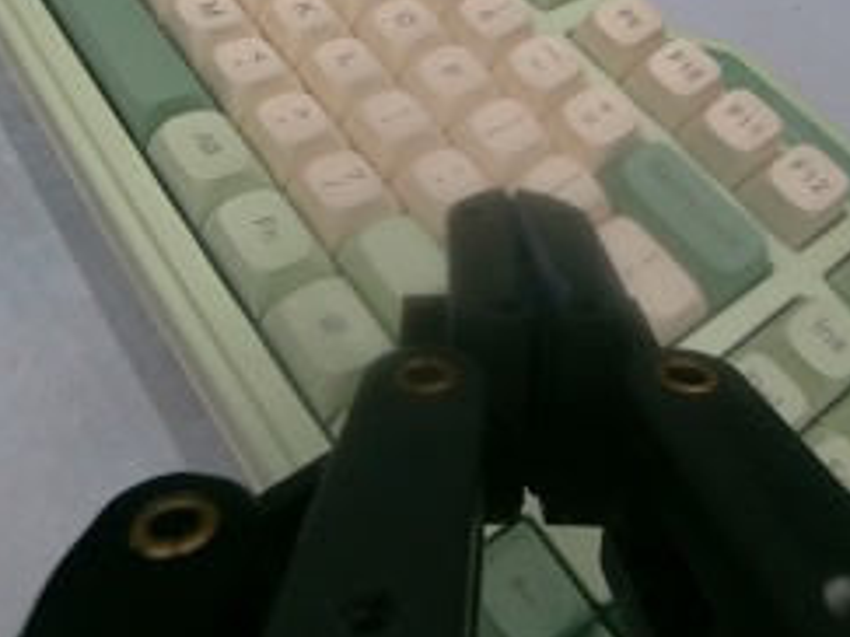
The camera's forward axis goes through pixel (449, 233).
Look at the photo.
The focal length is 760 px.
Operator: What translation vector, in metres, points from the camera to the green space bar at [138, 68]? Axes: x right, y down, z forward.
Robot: (-0.065, -0.035, 0.160)
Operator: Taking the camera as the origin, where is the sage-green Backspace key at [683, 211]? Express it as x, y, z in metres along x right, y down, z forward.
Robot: (0.048, -0.005, 0.155)
